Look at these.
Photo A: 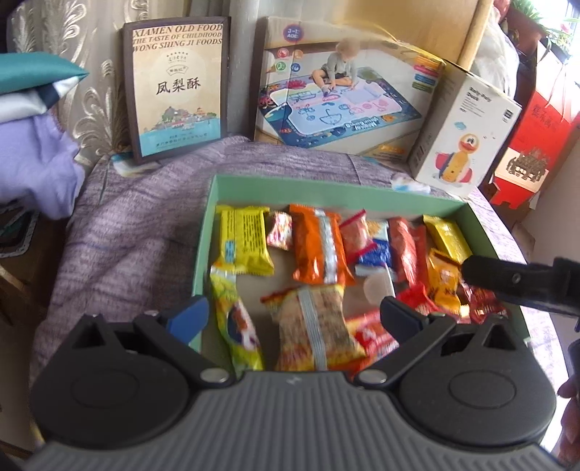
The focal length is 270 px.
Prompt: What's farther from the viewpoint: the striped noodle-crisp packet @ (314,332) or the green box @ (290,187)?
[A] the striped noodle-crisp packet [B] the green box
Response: [B] the green box

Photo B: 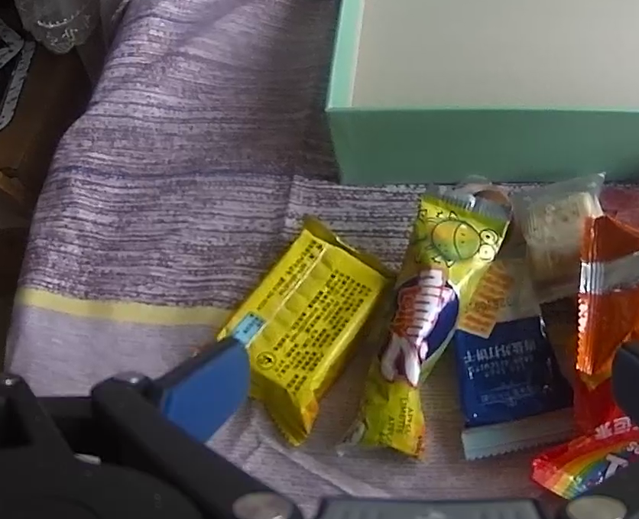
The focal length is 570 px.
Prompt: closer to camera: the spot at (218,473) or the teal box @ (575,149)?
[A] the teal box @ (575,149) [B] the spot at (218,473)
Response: [B] the spot at (218,473)

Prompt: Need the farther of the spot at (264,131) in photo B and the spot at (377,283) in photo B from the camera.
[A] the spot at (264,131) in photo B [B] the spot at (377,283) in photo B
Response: [A] the spot at (264,131) in photo B

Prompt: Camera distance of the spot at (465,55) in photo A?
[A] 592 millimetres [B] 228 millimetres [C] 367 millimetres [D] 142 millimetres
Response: [C] 367 millimetres

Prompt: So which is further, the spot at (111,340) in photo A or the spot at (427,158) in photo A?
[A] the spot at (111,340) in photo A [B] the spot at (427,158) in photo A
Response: [B] the spot at (427,158) in photo A

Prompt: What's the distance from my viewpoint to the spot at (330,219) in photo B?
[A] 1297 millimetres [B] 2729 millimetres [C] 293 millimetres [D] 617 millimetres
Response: [C] 293 millimetres

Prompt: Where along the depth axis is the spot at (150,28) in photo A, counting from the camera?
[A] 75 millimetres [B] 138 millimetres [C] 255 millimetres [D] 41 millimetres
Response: [C] 255 millimetres

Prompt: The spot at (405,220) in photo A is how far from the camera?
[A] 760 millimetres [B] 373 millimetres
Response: [B] 373 millimetres

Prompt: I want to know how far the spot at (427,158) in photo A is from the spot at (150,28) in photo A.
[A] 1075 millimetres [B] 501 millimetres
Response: [B] 501 millimetres

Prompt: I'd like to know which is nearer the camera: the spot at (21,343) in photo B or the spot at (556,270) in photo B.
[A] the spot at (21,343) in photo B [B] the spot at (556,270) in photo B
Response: [B] the spot at (556,270) in photo B

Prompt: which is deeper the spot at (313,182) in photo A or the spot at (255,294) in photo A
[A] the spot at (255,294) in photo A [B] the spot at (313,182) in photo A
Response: [B] the spot at (313,182) in photo A

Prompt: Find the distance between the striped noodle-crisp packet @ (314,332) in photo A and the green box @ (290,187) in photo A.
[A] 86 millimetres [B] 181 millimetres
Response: [B] 181 millimetres

